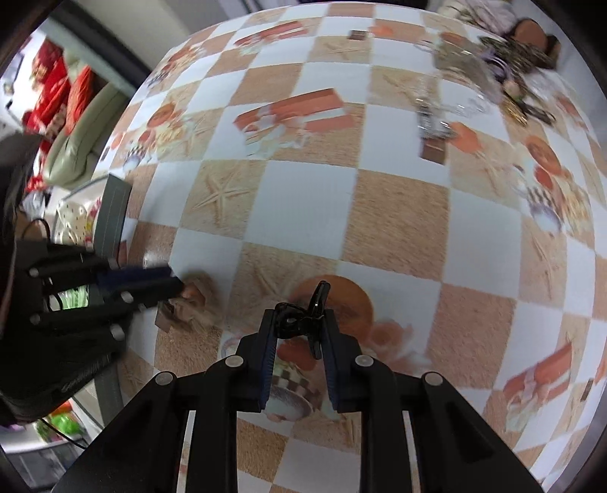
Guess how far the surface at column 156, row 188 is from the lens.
19.4 cm
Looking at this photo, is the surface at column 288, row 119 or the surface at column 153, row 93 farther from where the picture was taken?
the surface at column 153, row 93
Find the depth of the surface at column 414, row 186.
13.5 cm
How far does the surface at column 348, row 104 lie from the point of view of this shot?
15.6 cm
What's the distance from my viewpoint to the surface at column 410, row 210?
13.4 cm
